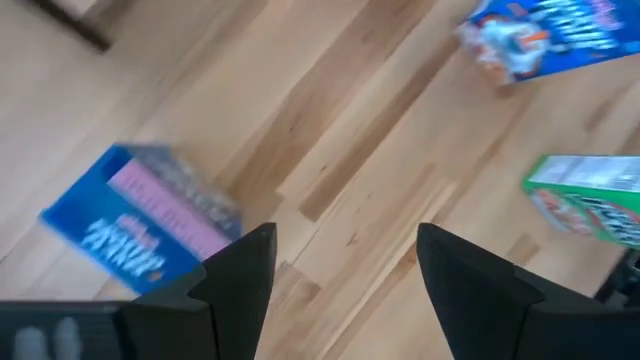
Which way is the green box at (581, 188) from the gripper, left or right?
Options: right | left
right

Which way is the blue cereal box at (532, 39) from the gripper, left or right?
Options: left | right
right

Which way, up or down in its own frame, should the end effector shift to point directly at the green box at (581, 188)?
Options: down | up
down

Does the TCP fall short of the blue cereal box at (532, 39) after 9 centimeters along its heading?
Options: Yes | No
Yes

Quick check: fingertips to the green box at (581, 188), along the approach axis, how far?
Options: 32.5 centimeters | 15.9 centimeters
15.9 centimeters

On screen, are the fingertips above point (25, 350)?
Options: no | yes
yes

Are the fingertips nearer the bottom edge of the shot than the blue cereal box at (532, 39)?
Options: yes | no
yes

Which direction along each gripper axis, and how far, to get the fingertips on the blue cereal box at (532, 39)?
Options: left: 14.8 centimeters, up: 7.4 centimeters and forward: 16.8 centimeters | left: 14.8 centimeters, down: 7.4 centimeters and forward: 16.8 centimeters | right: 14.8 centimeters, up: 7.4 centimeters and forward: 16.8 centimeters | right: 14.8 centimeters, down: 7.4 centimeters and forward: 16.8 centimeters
right: 14.8 centimeters, up: 7.4 centimeters and forward: 16.8 centimeters

